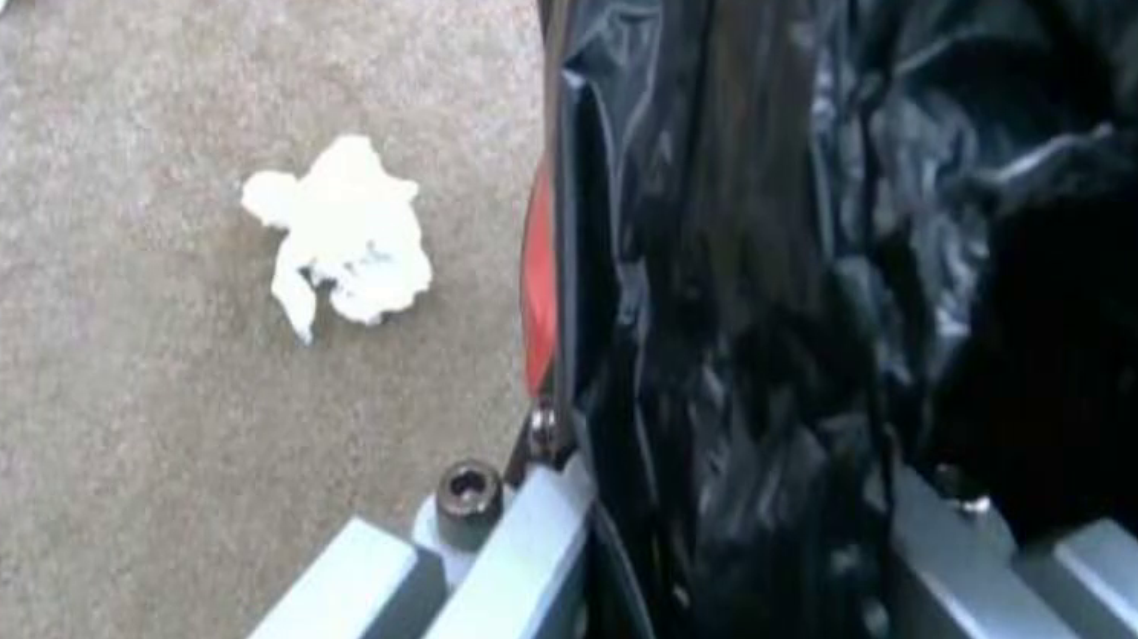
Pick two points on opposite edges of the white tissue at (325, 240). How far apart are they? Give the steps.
Actual size ≈ 7.0 cm
Endpoints: (275, 257), (414, 211)
Size in the image = sqrt((414 - 275)^2 + (257 - 211)^2) = 146 px
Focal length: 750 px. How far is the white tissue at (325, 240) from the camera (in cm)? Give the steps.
Depth = focal length * actual size / size in the image = 750 * 7.0 / 146 = 36.0 cm
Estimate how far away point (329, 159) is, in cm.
38.4
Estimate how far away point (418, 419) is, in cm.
38.0
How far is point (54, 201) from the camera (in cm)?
34.9
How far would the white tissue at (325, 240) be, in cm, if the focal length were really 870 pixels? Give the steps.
Depth = focal length * actual size / size in the image = 870 * 7.0 / 146 = 41.7 cm
